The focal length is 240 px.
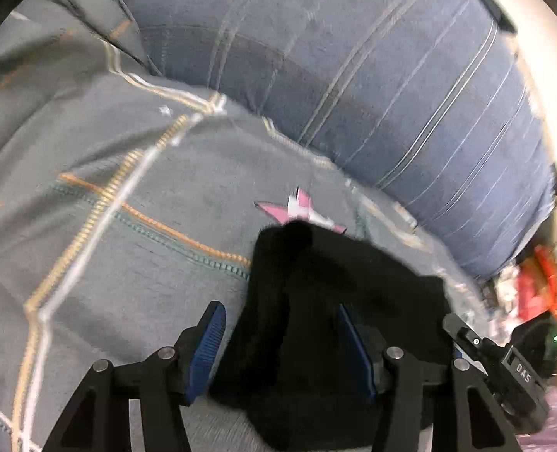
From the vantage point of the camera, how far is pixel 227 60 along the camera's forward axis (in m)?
0.235

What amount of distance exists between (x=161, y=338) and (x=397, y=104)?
14.39 inches

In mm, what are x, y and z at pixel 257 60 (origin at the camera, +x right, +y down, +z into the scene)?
(-25, -202, 236)

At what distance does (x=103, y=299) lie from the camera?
0.340 ft

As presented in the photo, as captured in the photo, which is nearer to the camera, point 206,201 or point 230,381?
point 230,381

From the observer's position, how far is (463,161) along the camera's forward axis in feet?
1.046

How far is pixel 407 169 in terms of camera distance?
0.339 m

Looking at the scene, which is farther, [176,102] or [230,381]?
[176,102]

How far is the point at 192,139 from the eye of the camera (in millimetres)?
191

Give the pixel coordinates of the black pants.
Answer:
[333,324]

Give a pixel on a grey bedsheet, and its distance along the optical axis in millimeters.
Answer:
[101, 255], 114 millimeters

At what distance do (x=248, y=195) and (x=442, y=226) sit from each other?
436 mm

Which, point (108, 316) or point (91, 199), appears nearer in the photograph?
point (108, 316)

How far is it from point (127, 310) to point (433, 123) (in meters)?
0.420

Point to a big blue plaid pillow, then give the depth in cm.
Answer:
[361, 80], 25.2 cm

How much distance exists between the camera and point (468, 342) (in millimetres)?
132

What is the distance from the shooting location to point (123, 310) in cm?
10.8

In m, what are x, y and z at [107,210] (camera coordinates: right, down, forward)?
(-0.111, -0.012, 0.126)

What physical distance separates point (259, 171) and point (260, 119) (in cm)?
9.7

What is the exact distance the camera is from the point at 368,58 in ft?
0.760
